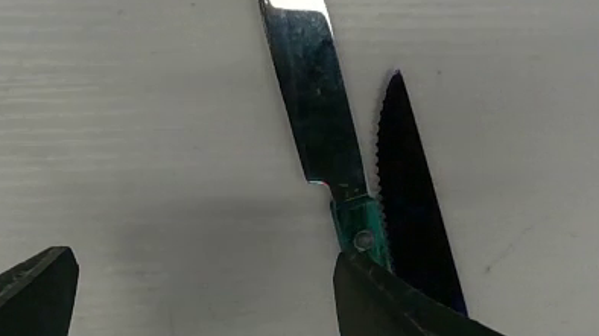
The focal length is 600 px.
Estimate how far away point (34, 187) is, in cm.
17.0
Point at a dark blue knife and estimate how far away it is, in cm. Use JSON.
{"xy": [414, 186], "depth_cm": 17.9}
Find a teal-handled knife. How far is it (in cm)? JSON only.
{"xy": [292, 34], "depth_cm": 16.2}
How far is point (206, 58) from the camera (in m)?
0.16
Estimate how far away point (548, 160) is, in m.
0.18
